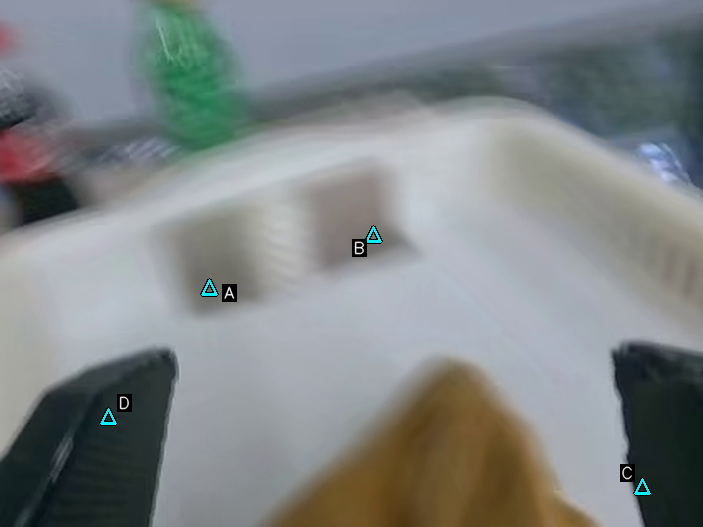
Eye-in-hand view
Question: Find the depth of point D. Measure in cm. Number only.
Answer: 7.4

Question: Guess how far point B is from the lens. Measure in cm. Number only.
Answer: 33.4

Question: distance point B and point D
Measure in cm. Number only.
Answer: 26.5

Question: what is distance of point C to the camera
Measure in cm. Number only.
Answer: 9.1

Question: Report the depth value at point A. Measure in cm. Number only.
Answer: 31.2

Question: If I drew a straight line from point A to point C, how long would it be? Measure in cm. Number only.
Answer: 24.7

